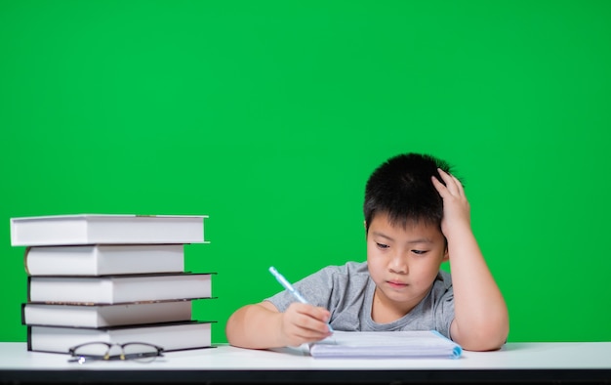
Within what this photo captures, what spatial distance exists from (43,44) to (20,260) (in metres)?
0.71

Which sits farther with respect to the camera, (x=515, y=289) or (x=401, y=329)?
(x=515, y=289)

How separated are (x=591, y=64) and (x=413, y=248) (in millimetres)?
1378

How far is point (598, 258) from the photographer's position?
9.22 ft

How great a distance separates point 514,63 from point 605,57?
30cm

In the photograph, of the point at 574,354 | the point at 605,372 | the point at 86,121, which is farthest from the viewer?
the point at 86,121

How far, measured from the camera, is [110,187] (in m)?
2.77

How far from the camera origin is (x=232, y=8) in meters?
2.79

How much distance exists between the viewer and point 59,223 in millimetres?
1500

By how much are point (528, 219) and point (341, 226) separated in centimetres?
61

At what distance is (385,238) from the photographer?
177 cm

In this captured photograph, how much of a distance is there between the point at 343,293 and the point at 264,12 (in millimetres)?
1214

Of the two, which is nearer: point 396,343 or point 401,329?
point 396,343

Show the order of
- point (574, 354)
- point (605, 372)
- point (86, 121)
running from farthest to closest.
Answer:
point (86, 121)
point (574, 354)
point (605, 372)

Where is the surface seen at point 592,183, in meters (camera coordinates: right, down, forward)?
(0.94, -0.03, 2.82)

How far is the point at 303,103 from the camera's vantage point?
280cm

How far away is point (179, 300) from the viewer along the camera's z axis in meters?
1.56

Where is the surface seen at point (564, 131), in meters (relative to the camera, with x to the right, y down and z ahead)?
(0.85, -0.20, 2.81)

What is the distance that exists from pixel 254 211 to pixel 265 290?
0.87 feet

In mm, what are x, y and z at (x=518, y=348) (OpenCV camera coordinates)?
(425, 310, 1711)

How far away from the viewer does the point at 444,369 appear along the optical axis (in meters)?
1.25

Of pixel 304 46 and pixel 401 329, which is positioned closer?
pixel 401 329

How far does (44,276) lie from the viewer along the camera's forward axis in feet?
5.15
